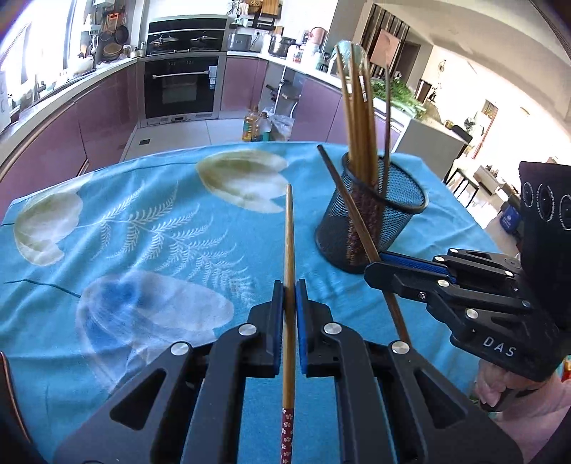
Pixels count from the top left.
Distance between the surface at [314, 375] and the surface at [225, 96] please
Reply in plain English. Approximately 2.474 meters.
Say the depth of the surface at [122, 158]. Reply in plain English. It's about 1.310 meters away.
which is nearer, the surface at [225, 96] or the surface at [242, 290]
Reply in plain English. It's the surface at [242, 290].
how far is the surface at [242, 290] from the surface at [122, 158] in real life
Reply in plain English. approx 1.807 meters
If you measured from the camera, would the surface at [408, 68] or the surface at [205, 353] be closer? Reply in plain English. The surface at [205, 353] is the nearer one.
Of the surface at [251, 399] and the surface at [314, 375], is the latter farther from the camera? no
